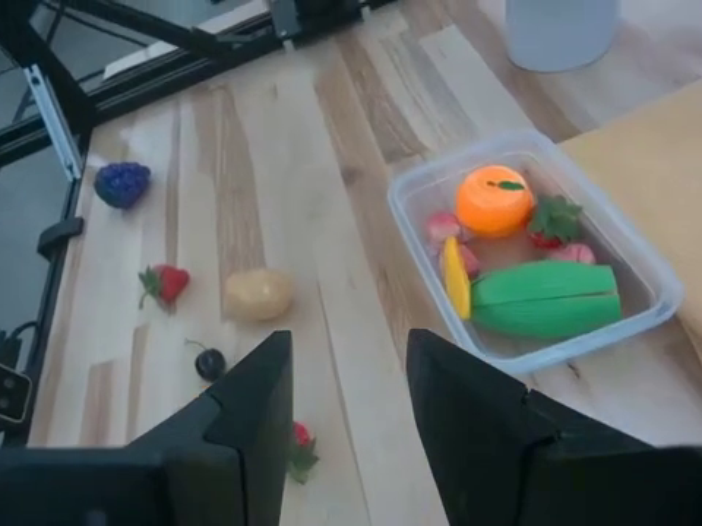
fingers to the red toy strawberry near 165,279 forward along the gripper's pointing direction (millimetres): 297
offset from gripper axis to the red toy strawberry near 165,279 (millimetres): left: 136, down: 105
